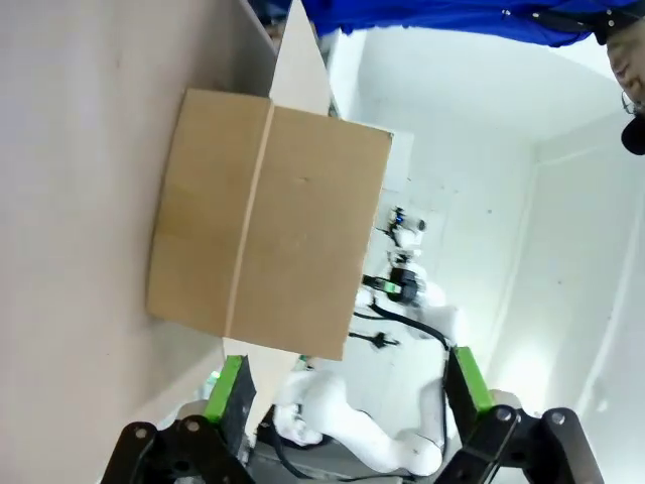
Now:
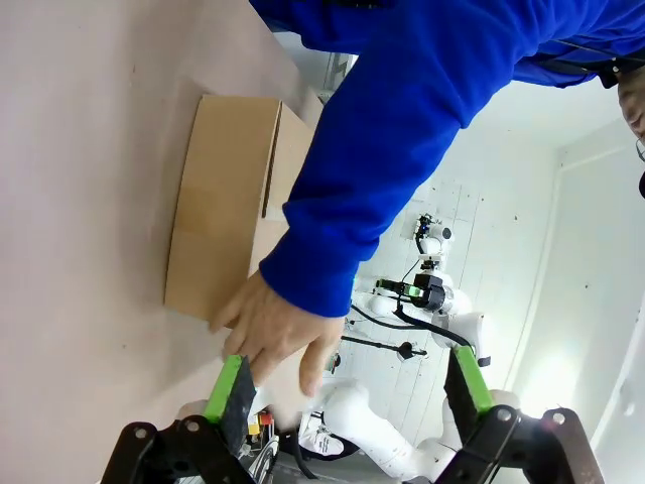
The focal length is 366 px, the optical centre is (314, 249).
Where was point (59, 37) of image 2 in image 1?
[41, 29]
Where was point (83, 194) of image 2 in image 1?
[63, 198]
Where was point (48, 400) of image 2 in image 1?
[32, 415]
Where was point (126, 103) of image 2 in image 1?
[110, 100]
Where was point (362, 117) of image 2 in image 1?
moved
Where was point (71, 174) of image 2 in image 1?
[50, 179]
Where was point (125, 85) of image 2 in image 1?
[109, 80]
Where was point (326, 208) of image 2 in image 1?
moved
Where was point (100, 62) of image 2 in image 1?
[83, 55]
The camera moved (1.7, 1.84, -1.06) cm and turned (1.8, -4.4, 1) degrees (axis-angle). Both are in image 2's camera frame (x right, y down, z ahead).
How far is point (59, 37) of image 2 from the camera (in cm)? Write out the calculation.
In image 1: (41, 29)
Lens distortion: too large to triangulate
Depth by eye ≈ 19.0 cm
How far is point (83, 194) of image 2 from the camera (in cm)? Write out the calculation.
In image 1: (63, 198)
Lens distortion: too large to triangulate
Depth by eye ≈ 26.6 cm
